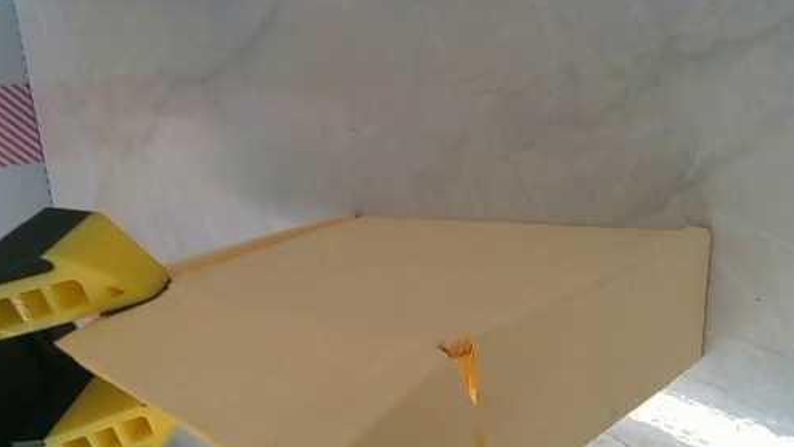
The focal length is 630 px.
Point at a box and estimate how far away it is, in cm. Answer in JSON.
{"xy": [439, 360], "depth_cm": 11.8}
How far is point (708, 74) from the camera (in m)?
0.166
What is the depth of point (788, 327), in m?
0.166
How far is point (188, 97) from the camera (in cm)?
38.9
